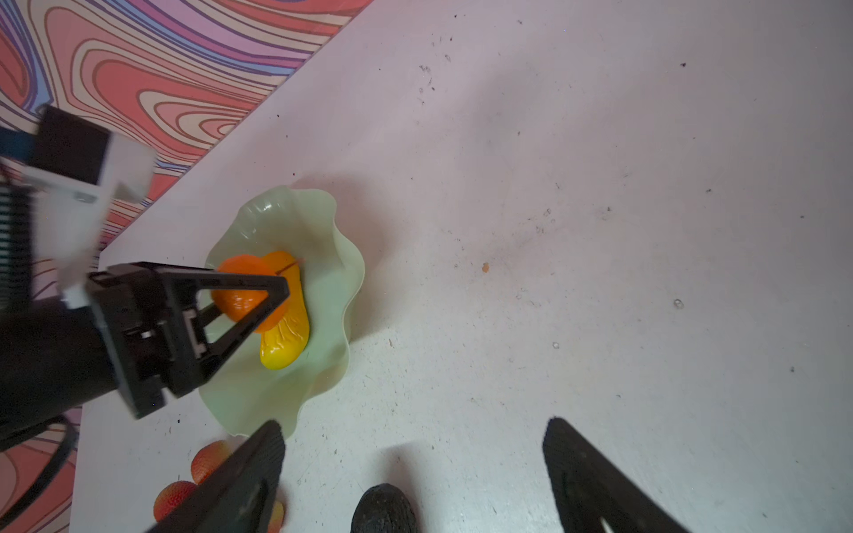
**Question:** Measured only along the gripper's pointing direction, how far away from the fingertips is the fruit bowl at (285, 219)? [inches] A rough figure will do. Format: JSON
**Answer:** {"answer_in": 11}

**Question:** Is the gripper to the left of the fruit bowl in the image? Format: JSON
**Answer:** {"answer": false}

